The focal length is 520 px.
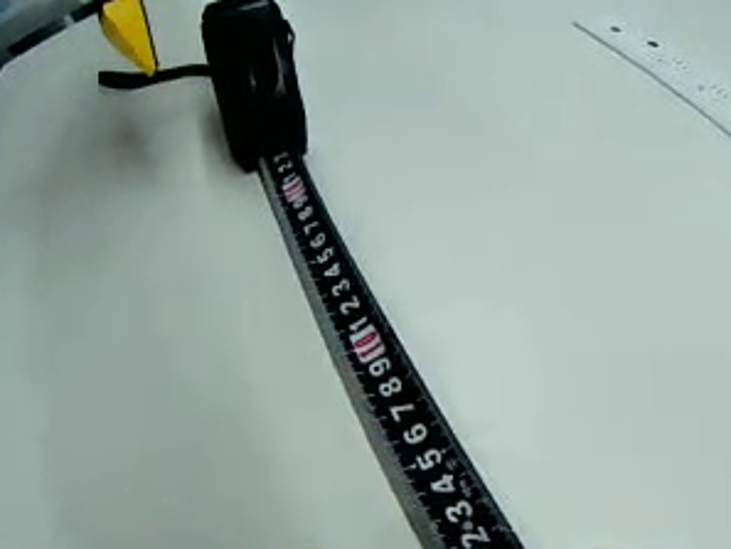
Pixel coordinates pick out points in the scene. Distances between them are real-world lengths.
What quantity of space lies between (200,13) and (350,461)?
47.6 cm

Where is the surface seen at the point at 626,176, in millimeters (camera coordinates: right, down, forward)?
(135, -54, 247)

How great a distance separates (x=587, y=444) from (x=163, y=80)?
0.388 meters

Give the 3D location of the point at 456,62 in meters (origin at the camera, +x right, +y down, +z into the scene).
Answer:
(0.058, -0.146, 0.334)

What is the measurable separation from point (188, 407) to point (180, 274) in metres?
0.071

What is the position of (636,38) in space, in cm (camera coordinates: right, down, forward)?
(20.9, -19.8, 35.1)

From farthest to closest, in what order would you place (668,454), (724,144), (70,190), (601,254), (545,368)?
(70,190)
(724,144)
(601,254)
(545,368)
(668,454)

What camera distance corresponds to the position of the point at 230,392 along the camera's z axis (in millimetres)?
198

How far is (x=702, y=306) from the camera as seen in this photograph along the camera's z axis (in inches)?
7.53

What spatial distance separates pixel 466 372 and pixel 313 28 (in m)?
0.329

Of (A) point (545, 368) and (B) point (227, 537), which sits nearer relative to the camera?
(B) point (227, 537)

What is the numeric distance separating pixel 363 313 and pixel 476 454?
0.068 m

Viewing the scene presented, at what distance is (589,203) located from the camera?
0.778ft

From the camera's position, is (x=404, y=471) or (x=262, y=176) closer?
(x=404, y=471)

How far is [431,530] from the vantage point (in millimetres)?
146

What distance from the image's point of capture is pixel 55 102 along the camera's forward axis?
406 millimetres

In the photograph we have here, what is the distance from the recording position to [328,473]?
0.172 m

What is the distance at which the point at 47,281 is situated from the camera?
255 millimetres

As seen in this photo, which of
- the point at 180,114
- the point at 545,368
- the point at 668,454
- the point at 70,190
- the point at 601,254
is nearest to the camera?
the point at 668,454

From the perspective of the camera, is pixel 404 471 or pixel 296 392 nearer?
pixel 404 471

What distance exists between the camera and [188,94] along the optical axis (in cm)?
35.4

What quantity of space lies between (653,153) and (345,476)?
23.5 cm

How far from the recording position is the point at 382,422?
0.171m
